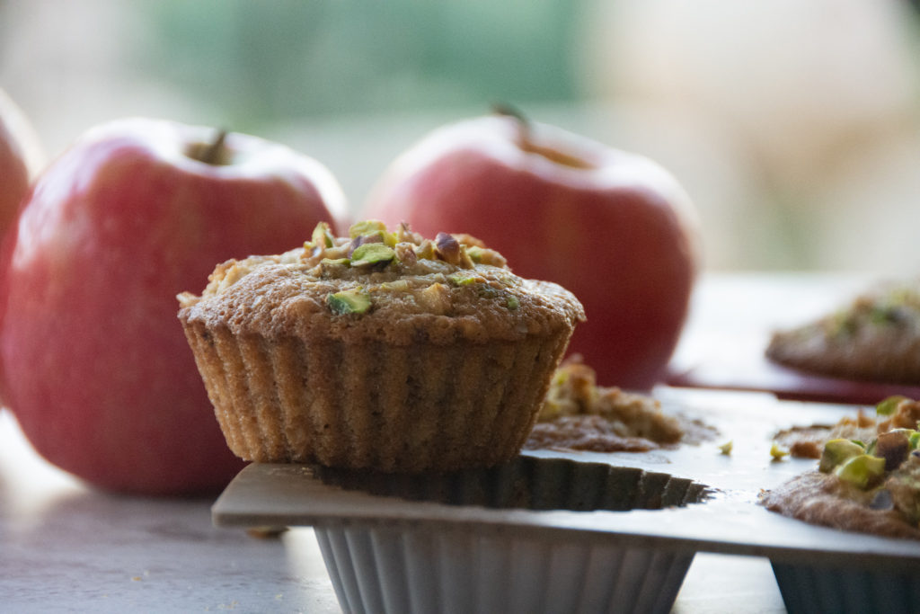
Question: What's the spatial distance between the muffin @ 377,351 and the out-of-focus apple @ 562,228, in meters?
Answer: About 0.132 meters

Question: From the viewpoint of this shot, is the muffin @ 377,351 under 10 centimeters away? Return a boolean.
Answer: False

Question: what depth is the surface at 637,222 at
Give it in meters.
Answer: About 0.406 meters

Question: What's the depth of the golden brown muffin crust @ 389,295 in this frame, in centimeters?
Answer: About 27.5 centimeters

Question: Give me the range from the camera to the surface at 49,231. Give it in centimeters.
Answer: About 34.1 centimeters

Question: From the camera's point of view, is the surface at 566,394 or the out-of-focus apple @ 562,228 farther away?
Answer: The out-of-focus apple @ 562,228

